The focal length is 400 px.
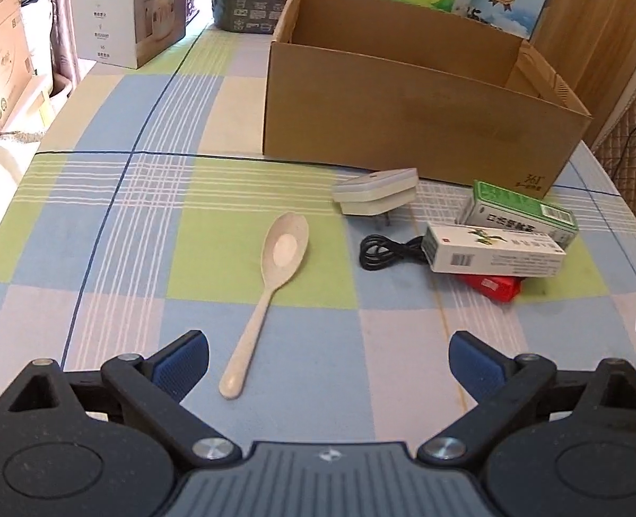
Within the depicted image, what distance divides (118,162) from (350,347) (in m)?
0.293

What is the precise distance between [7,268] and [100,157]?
15.7cm

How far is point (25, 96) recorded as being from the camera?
945mm

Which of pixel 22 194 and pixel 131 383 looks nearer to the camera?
pixel 131 383

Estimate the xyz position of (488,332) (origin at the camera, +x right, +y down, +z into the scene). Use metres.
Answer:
(0.141, 0.062, 0.304)

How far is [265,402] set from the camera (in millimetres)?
247

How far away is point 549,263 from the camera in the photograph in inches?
11.85

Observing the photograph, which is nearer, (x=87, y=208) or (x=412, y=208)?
(x=87, y=208)

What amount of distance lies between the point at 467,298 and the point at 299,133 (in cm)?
21.9

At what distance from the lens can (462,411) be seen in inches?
10.18

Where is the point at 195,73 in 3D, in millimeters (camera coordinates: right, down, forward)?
(-169, -251, 483)

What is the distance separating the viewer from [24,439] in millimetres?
53

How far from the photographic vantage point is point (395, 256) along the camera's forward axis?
13.02 inches

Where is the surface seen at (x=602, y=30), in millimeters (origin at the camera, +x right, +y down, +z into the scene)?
(709, -559, 669)

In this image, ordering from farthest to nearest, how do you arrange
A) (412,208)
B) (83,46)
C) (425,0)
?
(425,0) → (83,46) → (412,208)

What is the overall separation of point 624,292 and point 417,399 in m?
0.302

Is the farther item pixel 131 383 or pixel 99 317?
pixel 99 317

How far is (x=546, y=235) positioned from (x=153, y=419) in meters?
0.356

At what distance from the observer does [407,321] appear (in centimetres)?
30.2

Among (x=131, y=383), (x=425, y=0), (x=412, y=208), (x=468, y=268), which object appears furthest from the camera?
(x=425, y=0)

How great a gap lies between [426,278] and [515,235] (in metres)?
0.088

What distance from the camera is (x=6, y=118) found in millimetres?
852

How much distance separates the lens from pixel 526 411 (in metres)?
0.072
